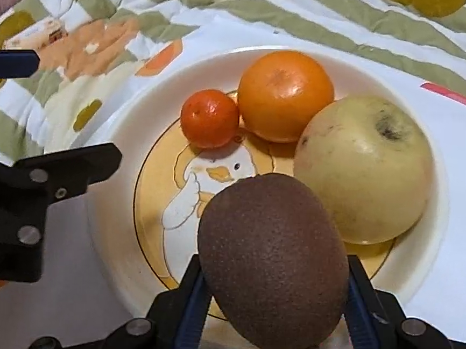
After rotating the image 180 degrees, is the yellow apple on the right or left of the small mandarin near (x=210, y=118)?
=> Left
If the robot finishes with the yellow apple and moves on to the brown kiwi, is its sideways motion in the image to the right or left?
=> Left
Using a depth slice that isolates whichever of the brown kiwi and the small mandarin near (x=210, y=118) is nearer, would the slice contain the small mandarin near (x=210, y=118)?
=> No
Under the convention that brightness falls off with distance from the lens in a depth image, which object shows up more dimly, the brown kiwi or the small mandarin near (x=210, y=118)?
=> The small mandarin
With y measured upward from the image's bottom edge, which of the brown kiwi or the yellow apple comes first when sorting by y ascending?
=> The brown kiwi
